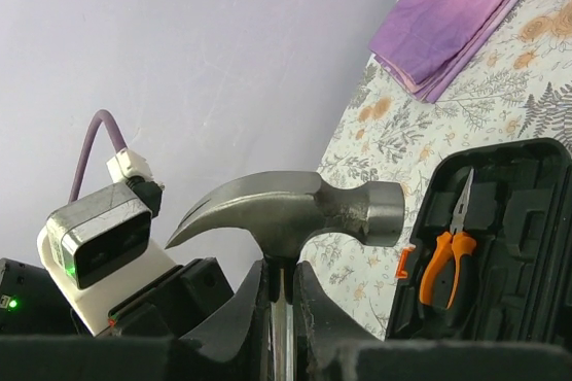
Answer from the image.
> Suppose the hammer near (286,208) were placed in the pliers near (456,244)'s spot. Would it appear smaller in the camera image than it does now?
A. yes
B. no
A
> With left and right reversed by mistake, which of the pliers near (456,244) or the hammer near (286,208) would be picked as 'the one on the right'?
A. the hammer
B. the pliers
A
> Suppose the gripper grabbed at its current spot and missed the pliers near (456,244); from the camera's view, was the miss to the right or left of the pliers near (456,244)?
A. right
B. left
B
